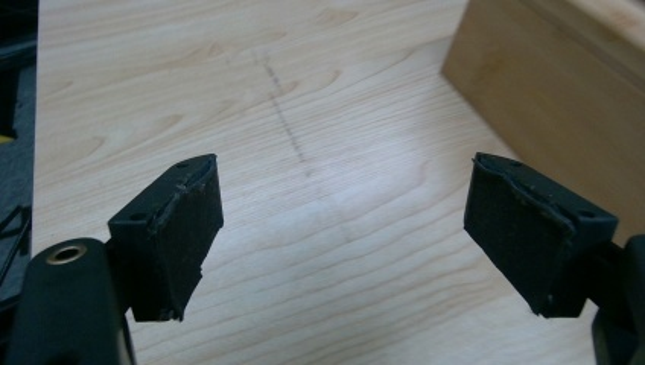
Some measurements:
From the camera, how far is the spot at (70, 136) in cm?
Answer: 20.9
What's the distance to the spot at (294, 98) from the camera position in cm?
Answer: 23.1
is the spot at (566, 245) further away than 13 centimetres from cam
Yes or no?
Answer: No.
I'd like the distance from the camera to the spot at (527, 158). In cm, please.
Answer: 20.1
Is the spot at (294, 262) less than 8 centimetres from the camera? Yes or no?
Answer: No.
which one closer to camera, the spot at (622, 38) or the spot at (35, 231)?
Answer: spot at (622, 38)
